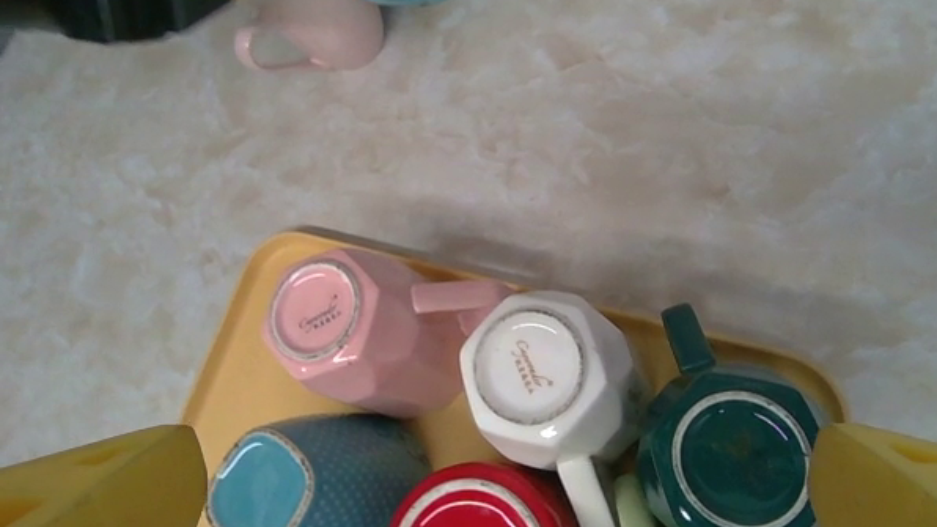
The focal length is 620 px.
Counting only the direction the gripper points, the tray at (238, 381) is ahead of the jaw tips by 253 millimeters.
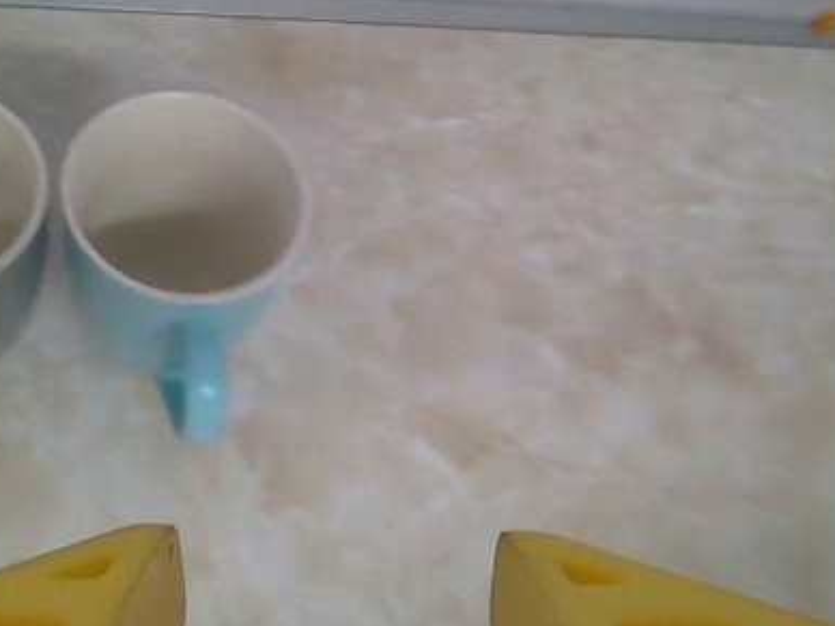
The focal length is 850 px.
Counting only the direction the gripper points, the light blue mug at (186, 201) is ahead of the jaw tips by 237 millimeters.
